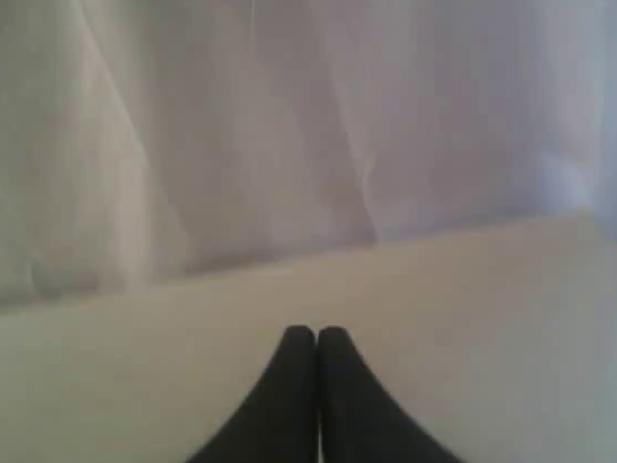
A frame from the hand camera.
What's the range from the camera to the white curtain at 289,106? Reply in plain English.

The distance between the lens and the white curtain at 289,106 is 591 mm.

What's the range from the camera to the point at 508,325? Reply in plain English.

The distance between the lens and the point at 508,325 is 517 mm.

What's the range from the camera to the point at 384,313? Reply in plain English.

The distance between the lens and the point at 384,313 is 563 mm.

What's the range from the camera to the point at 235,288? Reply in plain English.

The distance between the lens and the point at 235,288 is 649 mm.

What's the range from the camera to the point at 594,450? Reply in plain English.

The distance between the lens and the point at 594,450 is 400 mm.

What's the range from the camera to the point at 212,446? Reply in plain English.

The distance between the lens and the point at 212,446 is 74 mm.

